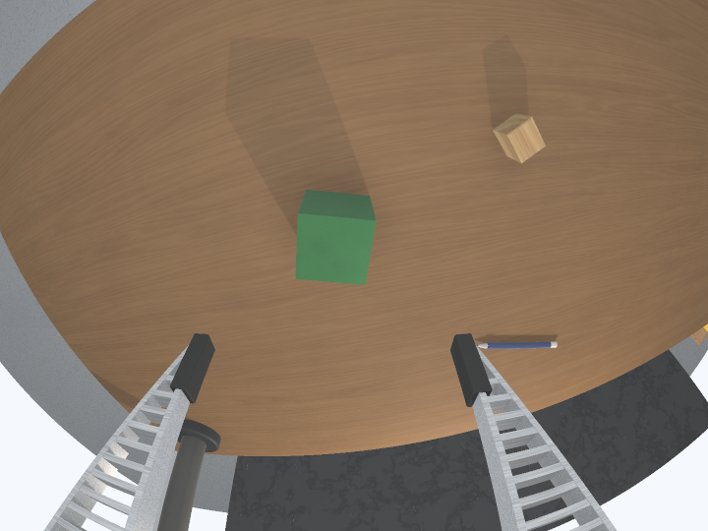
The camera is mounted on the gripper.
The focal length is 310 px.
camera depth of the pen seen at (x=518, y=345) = 33.1 centimetres
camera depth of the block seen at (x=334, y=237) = 20.0 centimetres
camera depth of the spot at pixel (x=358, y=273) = 21.5 centimetres
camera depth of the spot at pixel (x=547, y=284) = 29.3 centimetres
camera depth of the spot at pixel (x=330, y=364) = 33.8 centimetres
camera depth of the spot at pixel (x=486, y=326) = 31.9 centimetres
